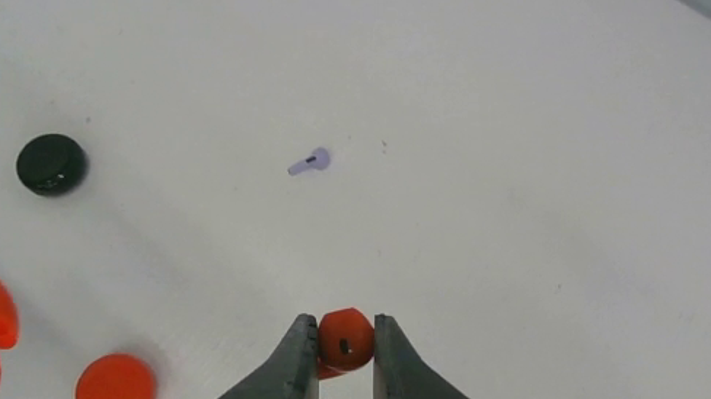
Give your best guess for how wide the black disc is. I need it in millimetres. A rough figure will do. 47mm.
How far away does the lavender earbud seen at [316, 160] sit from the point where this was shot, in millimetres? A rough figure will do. 435mm.
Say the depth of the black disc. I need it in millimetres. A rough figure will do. 416mm.
